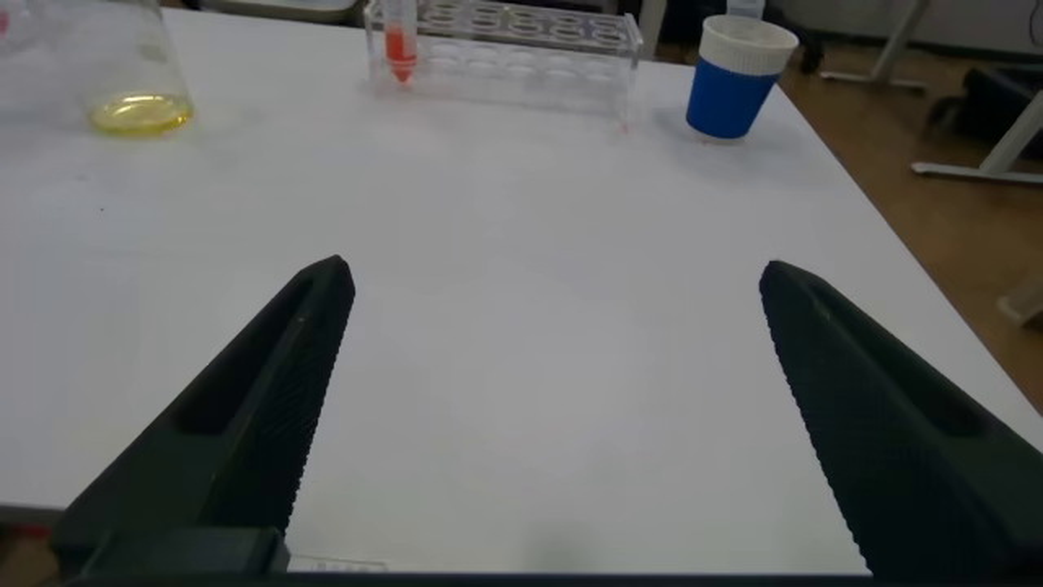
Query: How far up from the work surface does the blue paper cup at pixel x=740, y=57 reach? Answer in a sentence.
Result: As it sits, the blue paper cup at pixel x=740, y=57 is 0.093 metres tall.
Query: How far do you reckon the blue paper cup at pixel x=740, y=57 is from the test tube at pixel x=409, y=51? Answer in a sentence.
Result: A straight line from the blue paper cup at pixel x=740, y=57 to the test tube at pixel x=409, y=51 would be 0.285 metres long.
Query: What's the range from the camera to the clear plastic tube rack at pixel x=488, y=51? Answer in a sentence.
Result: From the lens, the clear plastic tube rack at pixel x=488, y=51 is about 0.485 metres away.
